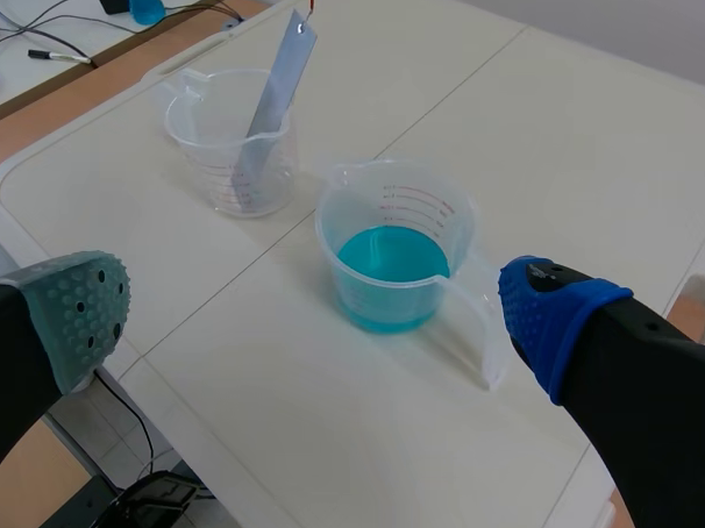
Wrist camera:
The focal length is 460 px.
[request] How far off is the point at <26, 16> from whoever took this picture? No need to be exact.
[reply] About 39 inches.
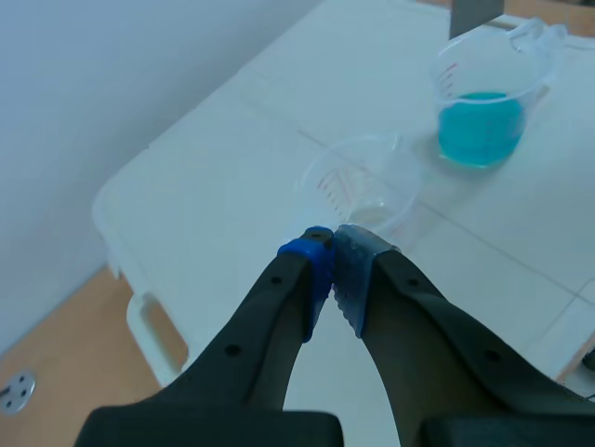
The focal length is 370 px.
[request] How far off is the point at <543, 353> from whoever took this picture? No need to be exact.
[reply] About 10 inches.
